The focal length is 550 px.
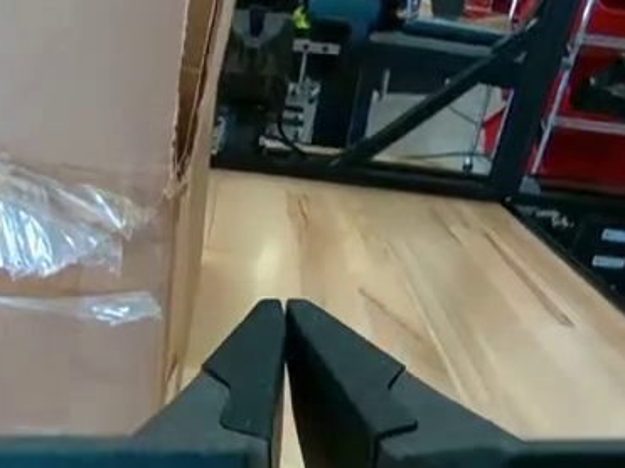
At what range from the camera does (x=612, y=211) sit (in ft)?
2.78

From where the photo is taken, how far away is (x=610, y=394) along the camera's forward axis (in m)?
0.43

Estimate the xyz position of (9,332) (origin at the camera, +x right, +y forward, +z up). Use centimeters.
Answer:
(-12.6, 21.2, -4.1)

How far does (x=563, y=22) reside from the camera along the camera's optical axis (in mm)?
741

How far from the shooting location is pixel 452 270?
1.948 ft

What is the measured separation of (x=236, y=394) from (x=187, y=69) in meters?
0.14

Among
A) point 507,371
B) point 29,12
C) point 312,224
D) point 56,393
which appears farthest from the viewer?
point 312,224

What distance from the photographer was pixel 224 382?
69mm

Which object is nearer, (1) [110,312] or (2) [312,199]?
(1) [110,312]

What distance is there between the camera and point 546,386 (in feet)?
1.41

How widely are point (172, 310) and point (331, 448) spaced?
0.524ft

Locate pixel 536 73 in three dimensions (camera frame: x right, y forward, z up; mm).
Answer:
(293, 767, 214)

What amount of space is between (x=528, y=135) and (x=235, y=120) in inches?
16.02

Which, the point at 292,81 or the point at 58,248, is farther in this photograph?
the point at 292,81

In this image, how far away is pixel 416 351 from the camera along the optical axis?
1.437 feet

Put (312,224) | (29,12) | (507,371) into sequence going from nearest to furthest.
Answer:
(29,12), (507,371), (312,224)

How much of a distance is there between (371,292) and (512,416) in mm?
167

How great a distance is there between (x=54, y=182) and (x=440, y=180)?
2.320 feet

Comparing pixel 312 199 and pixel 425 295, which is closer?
pixel 425 295

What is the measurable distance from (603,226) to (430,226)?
1.023 ft

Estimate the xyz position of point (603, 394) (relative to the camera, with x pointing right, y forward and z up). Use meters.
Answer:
(0.210, 0.432, -0.118)

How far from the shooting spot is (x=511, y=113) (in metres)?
0.79

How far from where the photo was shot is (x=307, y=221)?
65.2cm
